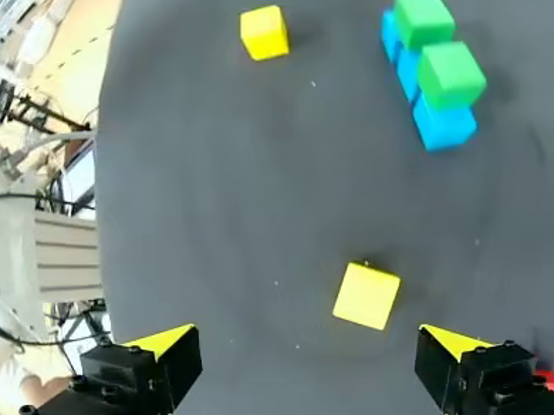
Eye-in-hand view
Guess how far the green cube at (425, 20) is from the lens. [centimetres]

Approx. 14.3 cm

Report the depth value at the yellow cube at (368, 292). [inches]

Approx. 6.2 in

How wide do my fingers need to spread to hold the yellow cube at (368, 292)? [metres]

Approx. 0.030 m

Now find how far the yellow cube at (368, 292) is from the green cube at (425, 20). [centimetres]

Approx. 16.5 cm

